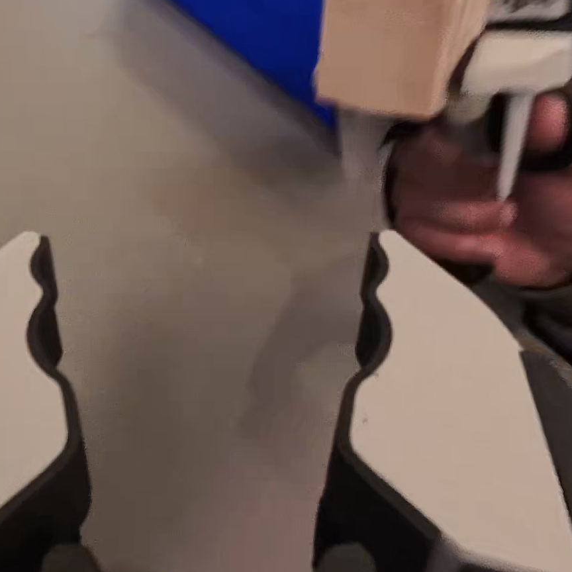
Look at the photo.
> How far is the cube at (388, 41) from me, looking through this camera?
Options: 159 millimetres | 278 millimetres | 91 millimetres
159 millimetres
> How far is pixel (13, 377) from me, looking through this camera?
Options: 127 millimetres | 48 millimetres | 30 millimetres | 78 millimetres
78 millimetres
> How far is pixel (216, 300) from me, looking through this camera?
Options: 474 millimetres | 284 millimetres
284 millimetres
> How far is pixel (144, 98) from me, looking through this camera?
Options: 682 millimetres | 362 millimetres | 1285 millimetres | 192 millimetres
362 millimetres
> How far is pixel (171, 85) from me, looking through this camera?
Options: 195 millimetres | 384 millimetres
384 millimetres
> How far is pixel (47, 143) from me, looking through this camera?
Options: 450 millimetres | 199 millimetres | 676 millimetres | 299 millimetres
299 millimetres
